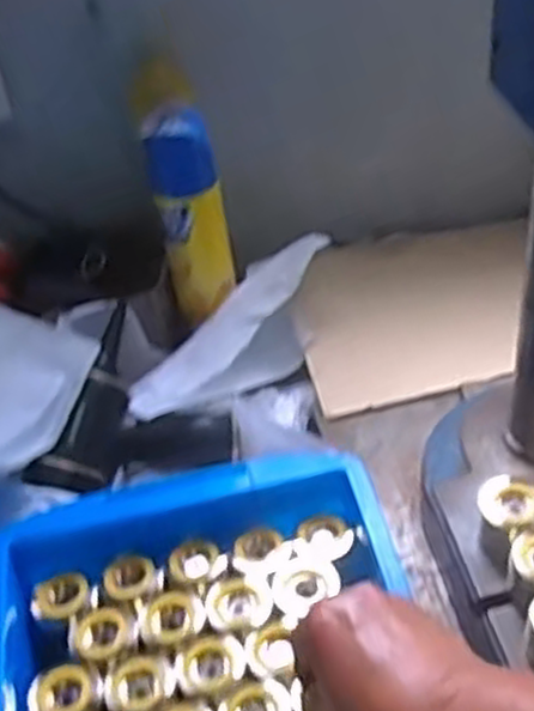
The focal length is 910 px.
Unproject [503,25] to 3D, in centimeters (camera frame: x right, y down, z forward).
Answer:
(12.0, -16.6, 46.7)

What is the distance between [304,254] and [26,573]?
0.36m

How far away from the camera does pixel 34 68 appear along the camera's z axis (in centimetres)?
74.1

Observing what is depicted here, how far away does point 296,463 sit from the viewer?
0.59 metres

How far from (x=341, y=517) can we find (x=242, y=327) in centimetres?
22.0

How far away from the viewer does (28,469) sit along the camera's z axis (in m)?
0.69

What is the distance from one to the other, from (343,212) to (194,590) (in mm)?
409

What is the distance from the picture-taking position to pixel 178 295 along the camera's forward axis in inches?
30.36

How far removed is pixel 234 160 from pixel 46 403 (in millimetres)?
279

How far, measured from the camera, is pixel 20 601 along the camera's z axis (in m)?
0.57

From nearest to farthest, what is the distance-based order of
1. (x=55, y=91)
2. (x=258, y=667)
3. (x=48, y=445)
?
(x=258, y=667)
(x=48, y=445)
(x=55, y=91)

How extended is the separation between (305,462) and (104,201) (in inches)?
12.69

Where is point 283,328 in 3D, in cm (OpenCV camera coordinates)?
(1.5, -2.3, 80.6)

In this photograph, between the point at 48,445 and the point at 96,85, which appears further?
the point at 96,85

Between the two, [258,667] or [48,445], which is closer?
[258,667]

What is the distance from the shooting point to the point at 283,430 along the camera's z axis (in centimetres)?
69.1

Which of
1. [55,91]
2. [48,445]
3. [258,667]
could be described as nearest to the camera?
[258,667]

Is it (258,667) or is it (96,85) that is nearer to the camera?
(258,667)

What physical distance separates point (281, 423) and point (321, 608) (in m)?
0.29

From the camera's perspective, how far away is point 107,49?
29.25 inches

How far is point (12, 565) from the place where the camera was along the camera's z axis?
56.9 cm

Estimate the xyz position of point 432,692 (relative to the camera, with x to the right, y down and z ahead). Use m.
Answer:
(0.071, 0.144, 0.377)

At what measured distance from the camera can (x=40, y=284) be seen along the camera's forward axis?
0.80 metres
